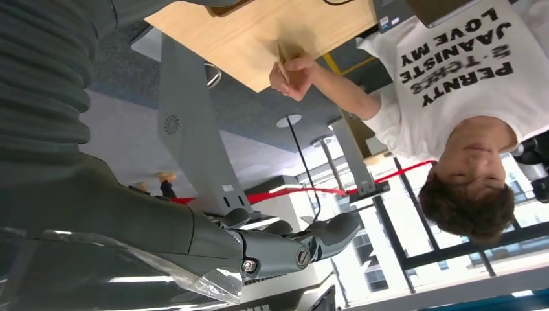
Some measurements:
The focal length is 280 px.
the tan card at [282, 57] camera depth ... 0.6 meters
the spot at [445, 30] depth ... 0.8 meters
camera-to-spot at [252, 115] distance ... 2.7 meters
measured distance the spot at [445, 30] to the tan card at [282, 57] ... 0.5 meters
